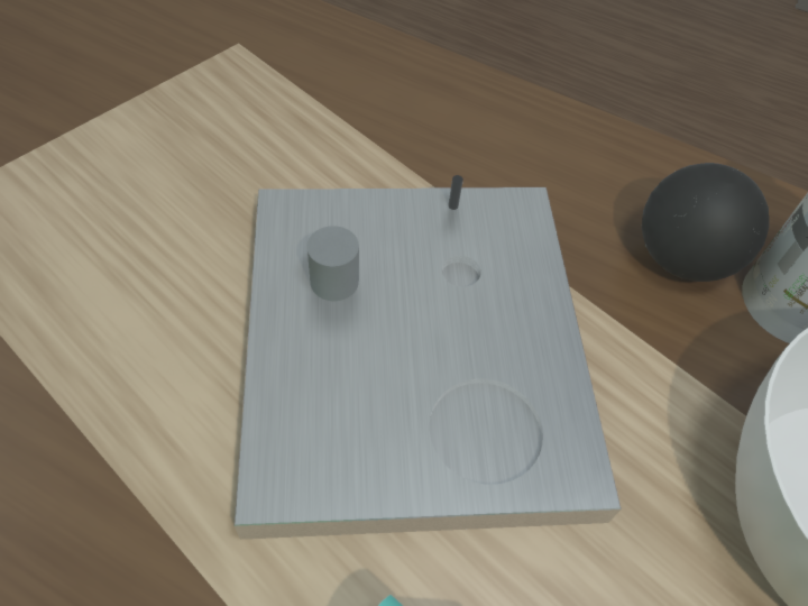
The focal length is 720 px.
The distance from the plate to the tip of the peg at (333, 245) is 3.0 centimeters.
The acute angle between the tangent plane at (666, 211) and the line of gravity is 27°.
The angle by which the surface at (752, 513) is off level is 75°.
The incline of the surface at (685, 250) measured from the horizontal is 79°.
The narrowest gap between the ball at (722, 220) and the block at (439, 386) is 4.9 centimeters.
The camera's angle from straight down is 35°.
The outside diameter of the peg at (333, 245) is 2.6 centimeters.
